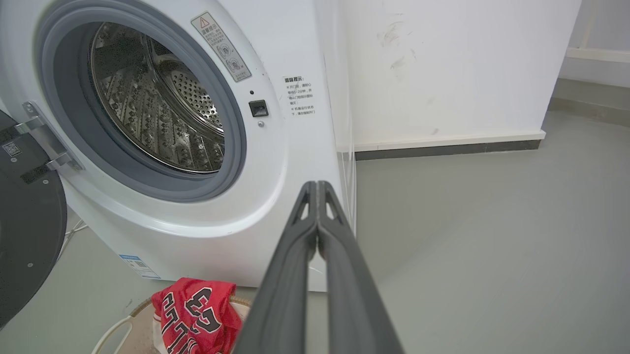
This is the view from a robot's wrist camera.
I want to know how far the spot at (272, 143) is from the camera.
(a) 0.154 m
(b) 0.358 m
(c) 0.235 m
b
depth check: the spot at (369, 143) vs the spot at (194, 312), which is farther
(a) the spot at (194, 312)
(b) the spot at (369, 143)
b
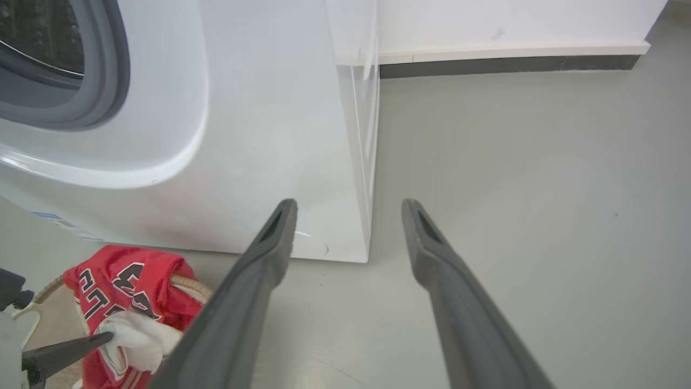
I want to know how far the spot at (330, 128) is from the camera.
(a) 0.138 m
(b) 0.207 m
b
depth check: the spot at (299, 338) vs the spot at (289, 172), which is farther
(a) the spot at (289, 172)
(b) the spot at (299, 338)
b
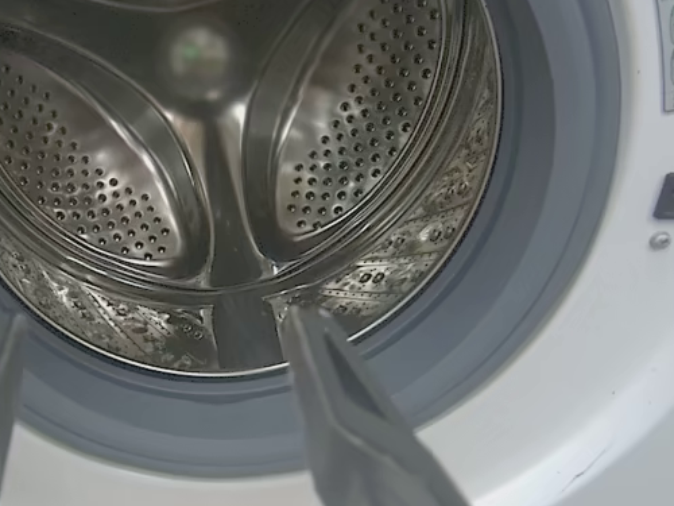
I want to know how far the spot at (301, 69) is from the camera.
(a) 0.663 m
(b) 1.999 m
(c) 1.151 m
a
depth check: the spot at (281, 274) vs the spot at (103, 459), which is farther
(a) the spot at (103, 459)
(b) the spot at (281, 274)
b
